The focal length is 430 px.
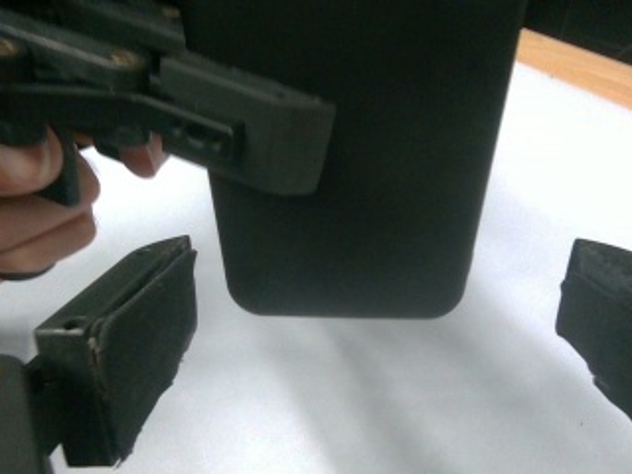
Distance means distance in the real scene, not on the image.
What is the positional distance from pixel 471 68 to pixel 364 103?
2.5 centimetres

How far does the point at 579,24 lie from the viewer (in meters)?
1.28

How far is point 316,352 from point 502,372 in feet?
0.32

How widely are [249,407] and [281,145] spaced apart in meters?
0.17

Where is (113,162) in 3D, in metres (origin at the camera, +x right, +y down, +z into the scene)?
(-0.184, -0.068, 0.398)

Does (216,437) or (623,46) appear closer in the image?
(216,437)

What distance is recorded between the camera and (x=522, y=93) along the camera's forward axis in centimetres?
37.2

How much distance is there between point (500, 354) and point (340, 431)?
90 millimetres

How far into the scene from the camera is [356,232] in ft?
0.40

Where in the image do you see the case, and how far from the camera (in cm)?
[360,149], 10.8 cm

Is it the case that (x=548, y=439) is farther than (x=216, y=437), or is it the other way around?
(x=216, y=437)

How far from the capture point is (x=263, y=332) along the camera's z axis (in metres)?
0.25

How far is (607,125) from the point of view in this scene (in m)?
0.33

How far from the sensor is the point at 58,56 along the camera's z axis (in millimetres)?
97

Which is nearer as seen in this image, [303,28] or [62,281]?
[303,28]

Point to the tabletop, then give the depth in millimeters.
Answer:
(429,394), 210 millimeters

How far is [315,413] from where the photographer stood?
21.3 centimetres

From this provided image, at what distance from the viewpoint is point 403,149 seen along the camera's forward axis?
10.8cm

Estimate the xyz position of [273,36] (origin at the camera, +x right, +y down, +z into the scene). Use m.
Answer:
(-0.009, -0.045, 0.097)
